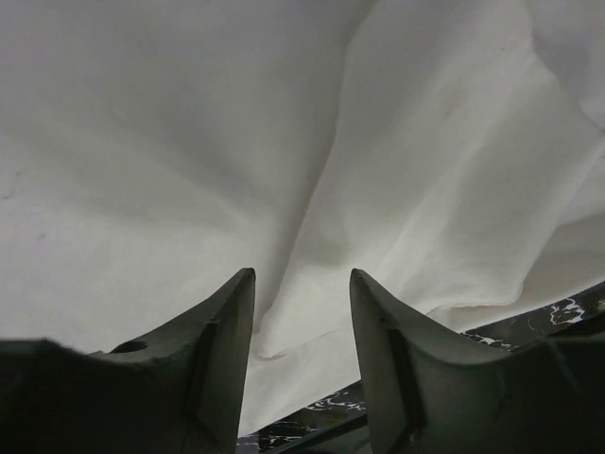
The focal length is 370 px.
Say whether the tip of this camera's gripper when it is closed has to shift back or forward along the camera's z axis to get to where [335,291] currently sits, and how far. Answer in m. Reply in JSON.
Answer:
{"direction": "forward", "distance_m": 0.035}

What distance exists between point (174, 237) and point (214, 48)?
0.087 meters

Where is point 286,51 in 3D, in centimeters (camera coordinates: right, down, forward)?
(-0.6, -5.5, 11.4)

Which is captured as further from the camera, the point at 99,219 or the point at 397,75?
the point at 99,219

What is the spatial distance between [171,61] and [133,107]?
21 millimetres

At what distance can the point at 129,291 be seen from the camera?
19.2cm

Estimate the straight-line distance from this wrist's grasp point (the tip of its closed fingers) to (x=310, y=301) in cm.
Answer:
4.0

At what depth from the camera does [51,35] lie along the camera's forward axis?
0.103 meters

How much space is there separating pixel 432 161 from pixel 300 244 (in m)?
0.064

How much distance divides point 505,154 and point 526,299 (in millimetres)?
89

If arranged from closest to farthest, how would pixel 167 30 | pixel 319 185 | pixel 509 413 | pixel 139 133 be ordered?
pixel 509 413 < pixel 167 30 < pixel 139 133 < pixel 319 185

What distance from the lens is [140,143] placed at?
130 mm

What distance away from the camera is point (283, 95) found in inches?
4.88

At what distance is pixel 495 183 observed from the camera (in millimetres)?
149

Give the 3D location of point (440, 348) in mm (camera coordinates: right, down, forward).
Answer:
(27, 24, 74)

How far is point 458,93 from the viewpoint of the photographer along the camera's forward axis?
0.125 meters

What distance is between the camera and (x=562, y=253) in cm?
19.7

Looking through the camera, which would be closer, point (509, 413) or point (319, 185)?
point (509, 413)

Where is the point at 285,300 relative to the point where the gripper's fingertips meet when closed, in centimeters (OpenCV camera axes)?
(-0.9, 1.5, 3.3)

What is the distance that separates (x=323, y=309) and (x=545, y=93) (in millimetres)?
133

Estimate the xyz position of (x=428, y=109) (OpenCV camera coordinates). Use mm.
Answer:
(43, -42, 128)

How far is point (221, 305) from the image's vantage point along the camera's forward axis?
0.348 ft

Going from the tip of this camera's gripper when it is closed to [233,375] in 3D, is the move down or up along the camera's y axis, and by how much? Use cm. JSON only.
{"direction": "down", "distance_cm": 2.2}

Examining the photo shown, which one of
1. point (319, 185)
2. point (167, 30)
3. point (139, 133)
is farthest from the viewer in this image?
point (319, 185)

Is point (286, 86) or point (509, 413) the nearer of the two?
point (509, 413)

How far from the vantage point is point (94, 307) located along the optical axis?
0.650 ft

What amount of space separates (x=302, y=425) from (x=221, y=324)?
0.371 meters
